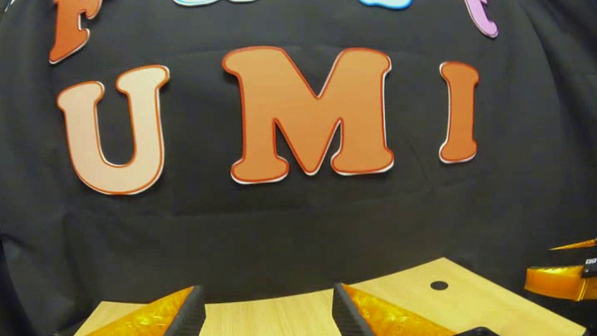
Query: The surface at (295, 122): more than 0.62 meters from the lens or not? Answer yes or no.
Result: no
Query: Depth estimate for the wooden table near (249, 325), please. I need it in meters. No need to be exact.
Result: 0.42 meters
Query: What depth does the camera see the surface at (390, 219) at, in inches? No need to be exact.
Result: 23 inches
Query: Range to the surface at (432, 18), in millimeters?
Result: 510 millimeters
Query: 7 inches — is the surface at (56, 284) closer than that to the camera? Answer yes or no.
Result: no
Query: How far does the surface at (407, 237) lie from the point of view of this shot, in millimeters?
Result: 617 millimeters
